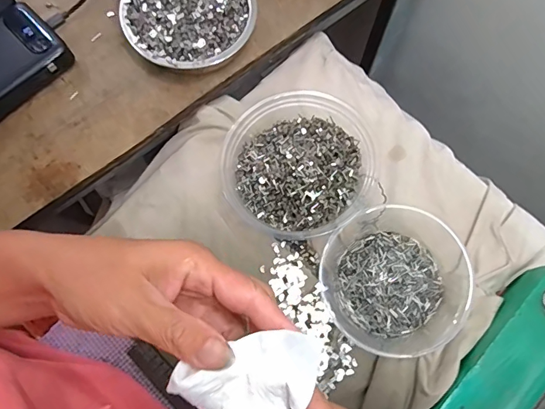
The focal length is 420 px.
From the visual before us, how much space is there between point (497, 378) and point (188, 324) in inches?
9.80

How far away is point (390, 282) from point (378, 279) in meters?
0.011

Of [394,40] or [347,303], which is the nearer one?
[347,303]

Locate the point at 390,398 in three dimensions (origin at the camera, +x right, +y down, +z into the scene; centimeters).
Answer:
(9.2, 15.1, 31.9)

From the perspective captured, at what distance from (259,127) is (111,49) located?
0.167 meters

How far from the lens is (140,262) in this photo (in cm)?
21.0

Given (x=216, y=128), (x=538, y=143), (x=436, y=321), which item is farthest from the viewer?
(x=538, y=143)

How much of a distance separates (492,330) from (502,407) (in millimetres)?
59

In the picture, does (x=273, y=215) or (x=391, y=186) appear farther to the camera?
(x=391, y=186)

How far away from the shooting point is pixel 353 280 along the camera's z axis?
0.363 m

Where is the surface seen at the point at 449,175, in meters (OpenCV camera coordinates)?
(0.177, -0.029, 0.420)

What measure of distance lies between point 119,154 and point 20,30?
0.141 metres

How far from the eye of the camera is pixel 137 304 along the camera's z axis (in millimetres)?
197

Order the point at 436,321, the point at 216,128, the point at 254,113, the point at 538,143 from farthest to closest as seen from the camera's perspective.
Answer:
the point at 538,143, the point at 216,128, the point at 254,113, the point at 436,321

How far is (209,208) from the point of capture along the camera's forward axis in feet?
1.316

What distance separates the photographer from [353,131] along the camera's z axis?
388mm

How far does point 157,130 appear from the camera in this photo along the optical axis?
401mm

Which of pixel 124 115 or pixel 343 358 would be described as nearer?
pixel 343 358

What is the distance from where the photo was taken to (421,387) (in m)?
0.320

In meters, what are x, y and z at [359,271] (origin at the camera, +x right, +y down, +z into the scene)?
(0.076, 0.058, 0.366)

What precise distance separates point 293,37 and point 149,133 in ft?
0.566

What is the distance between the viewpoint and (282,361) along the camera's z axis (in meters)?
0.203

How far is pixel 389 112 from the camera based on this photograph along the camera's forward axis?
1.450ft
